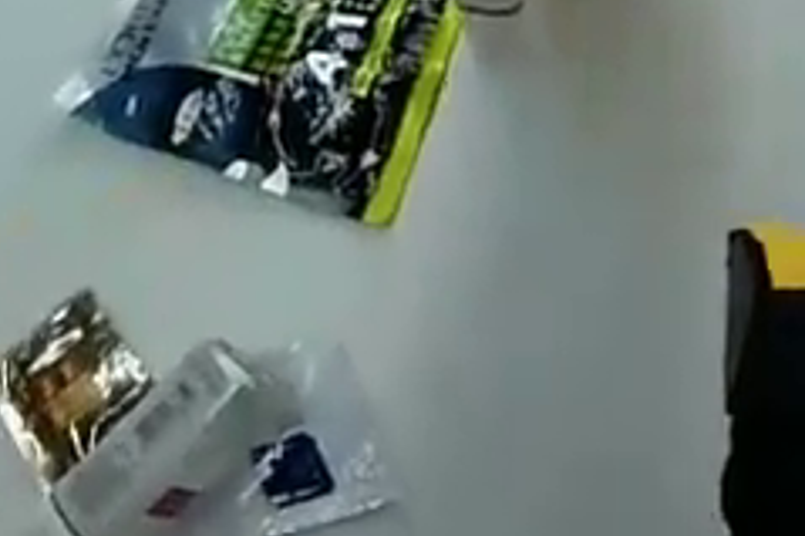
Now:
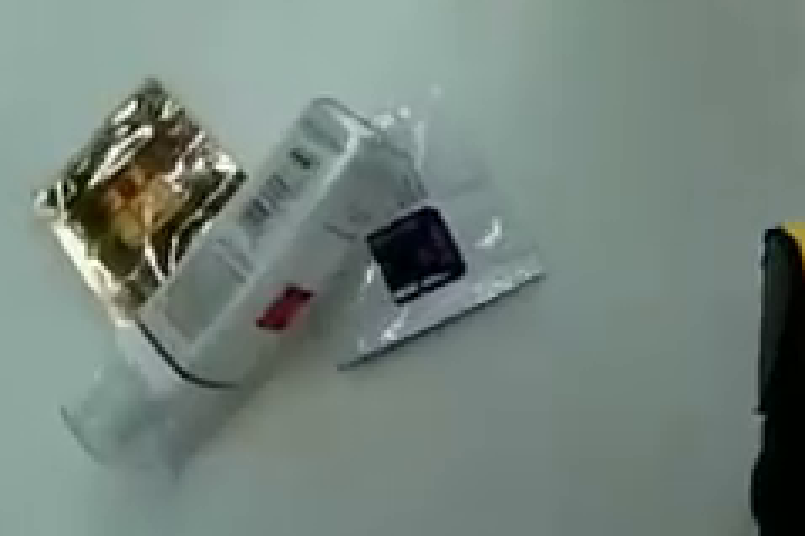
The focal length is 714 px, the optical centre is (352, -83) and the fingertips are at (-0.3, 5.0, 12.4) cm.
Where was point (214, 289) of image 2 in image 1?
[111, 482]
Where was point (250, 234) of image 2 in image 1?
[141, 444]
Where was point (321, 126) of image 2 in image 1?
[205, 368]
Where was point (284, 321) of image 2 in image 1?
[173, 511]
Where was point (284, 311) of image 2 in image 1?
[172, 504]
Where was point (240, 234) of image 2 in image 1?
[134, 442]
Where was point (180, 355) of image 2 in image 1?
[83, 527]
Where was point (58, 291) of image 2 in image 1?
[0, 452]
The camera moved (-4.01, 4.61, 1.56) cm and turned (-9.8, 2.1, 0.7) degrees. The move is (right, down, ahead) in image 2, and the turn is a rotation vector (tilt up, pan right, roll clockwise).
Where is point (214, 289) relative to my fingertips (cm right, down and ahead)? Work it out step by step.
Same point in image 1: (111, 482)
Lens distortion: too large to triangulate
Estimated depth: about 16.0 cm
Right of the camera: about -3.5 cm
Down from the camera: about 9.4 cm
From the fingertips = (right, down, depth) - fingertips = (-3.5, 9.4, 16.0) - (-0.3, 5.0, 12.4) = (-3.2, 4.4, 3.6) cm
Between the fingers? no
